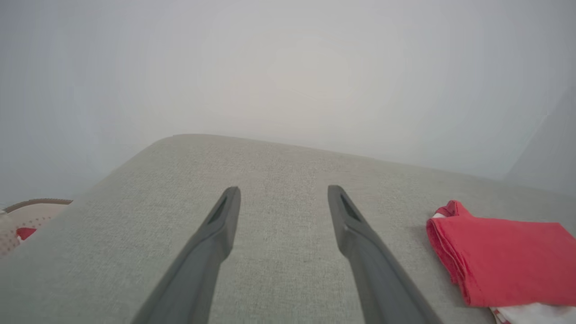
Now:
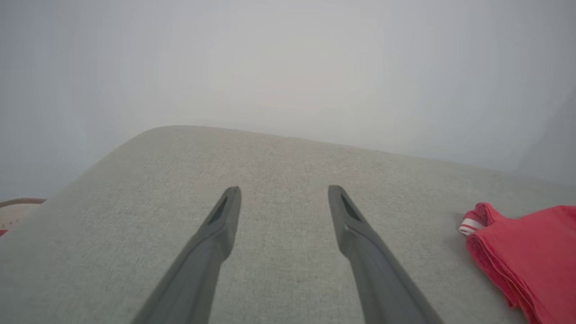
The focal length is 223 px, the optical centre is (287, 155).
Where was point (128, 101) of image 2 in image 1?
[145, 111]
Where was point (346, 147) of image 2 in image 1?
[346, 155]
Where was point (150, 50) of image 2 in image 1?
[168, 66]
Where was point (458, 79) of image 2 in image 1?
[449, 95]
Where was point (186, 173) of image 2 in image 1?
[205, 174]
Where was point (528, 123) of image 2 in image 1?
[517, 135]
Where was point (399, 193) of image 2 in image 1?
[392, 194]
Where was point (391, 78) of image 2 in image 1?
[387, 93]
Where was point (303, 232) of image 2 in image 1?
[308, 224]
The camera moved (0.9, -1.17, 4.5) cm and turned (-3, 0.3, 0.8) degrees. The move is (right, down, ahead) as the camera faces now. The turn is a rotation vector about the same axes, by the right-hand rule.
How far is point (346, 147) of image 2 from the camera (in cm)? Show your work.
In image 1: (346, 155)
Lens distortion: small
With the camera's turn undone = (346, 155) rotated by (3, -0.3, -0.8) degrees = (345, 143)
Parallax in y = 143 - 147 = -4 px, too small to triangulate
Depth ≈ 40.6 cm
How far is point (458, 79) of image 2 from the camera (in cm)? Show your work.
In image 1: (449, 95)
Lens distortion: small
With the camera's turn undone = (449, 95) rotated by (3, -0.3, -0.8) degrees = (449, 80)
Parallax in x = 449 - 458 = -9 px, too small to triangulate
Depth ≈ 53.5 cm
